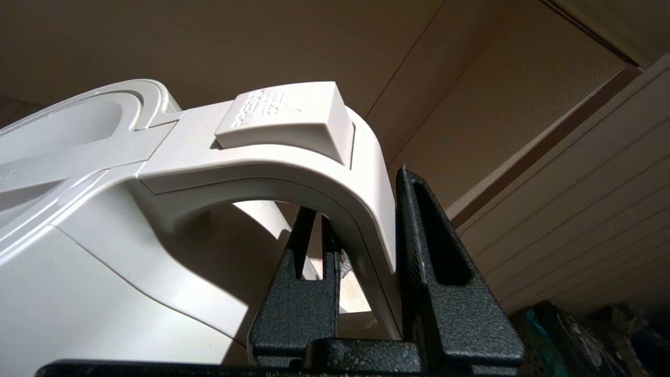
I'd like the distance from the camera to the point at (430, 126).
Roughly 37.8 centimetres.
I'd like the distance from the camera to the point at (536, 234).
Roughly 78.7 centimetres.
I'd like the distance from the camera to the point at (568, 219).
Roughly 73.9 centimetres.
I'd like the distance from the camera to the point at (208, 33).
Roughly 31.6 centimetres.
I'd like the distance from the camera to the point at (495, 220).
Roughly 71.3 centimetres.
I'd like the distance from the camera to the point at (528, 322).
Roughly 119.9 centimetres.
